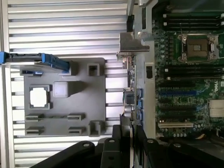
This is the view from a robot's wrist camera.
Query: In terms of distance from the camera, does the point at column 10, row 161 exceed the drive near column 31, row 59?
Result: yes
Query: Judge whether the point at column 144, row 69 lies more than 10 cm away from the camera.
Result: yes
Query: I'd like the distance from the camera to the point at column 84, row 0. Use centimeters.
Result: I'd say 41.1 cm.
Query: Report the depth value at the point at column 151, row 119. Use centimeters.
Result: Roughly 24.3 cm.
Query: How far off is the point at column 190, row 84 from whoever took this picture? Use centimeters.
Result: I'd say 38.6 cm.
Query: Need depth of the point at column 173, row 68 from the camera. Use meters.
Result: 0.385 m, roughly.
